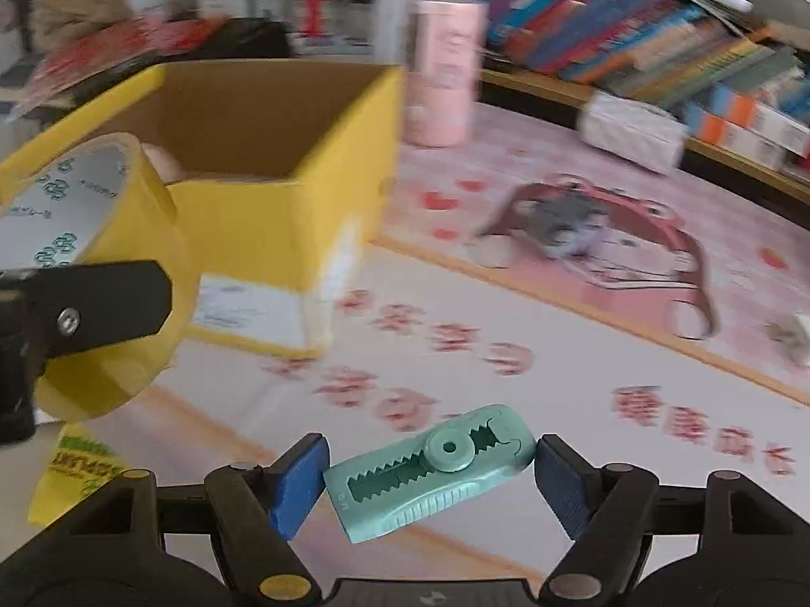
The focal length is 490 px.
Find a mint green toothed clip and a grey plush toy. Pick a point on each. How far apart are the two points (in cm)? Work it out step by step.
Mint green toothed clip: pixel (431, 473), depth ≈ 12.6 cm
Grey plush toy: pixel (563, 222), depth ≈ 35.9 cm
Difference in the image plane ≈ 15.5 cm
Depth difference = 35.9 - 12.6 = 23.3 cm
Total distance = √(difference in the image plane² + depth difference²) = √(15.5² + 23.3²) = 28.0 cm
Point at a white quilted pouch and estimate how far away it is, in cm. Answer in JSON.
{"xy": [632, 129], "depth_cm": 52.0}
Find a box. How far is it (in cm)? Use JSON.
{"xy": [289, 218], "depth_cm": 22.2}
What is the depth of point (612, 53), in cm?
60.4
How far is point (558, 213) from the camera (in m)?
0.366
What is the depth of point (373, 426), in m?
0.267
